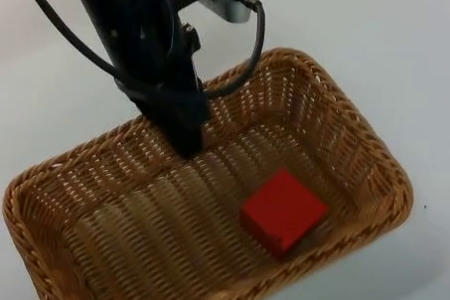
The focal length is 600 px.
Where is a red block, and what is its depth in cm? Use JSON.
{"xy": [282, 210], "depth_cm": 47.8}
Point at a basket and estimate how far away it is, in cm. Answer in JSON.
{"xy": [141, 259], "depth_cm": 51.8}
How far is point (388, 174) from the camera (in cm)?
49.3
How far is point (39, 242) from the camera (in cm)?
48.0
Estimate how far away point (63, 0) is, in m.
0.654
